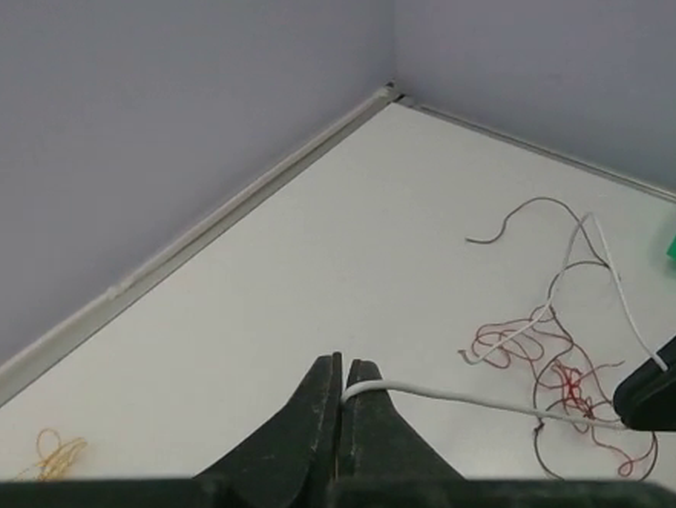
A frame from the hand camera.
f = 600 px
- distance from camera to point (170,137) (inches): 26.3
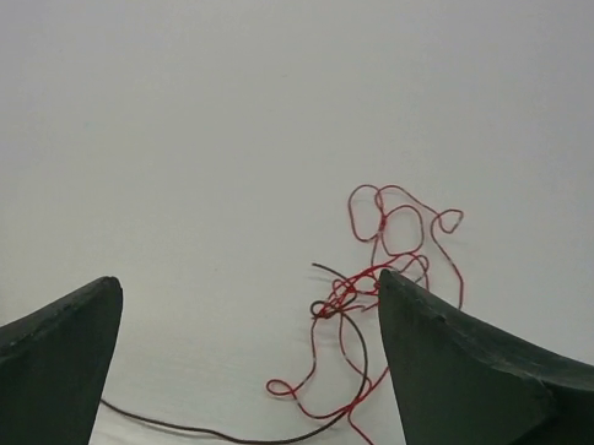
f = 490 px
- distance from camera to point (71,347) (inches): 4.2
